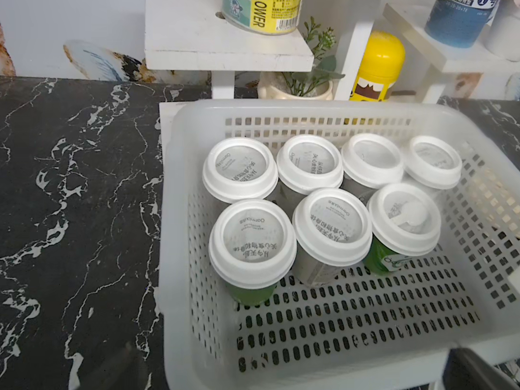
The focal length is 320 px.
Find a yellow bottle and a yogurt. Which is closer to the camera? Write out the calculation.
Yellow bottle: pixel (382, 60), depth ≈ 41.7 cm
Yogurt: pixel (331, 220), depth ≈ 29.0 cm
Depths: 29.0 < 41.7
Closer: yogurt
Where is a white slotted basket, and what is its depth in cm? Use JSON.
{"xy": [353, 339], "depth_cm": 29.8}
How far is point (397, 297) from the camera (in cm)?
33.1
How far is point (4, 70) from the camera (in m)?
0.476
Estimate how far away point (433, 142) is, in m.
0.384
